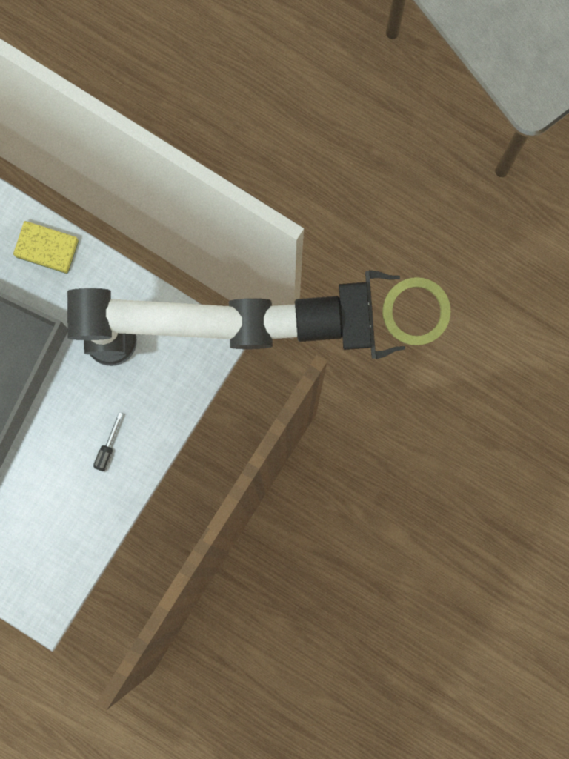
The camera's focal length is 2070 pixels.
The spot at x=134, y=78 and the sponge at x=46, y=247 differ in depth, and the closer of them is the sponge at x=46, y=247.
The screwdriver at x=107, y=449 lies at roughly 344 centimetres from the camera.
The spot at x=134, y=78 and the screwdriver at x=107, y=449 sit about 126 centimetres from each other.
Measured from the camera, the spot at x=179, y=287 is 439 centimetres away.
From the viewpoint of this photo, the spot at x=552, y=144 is 442 centimetres away.
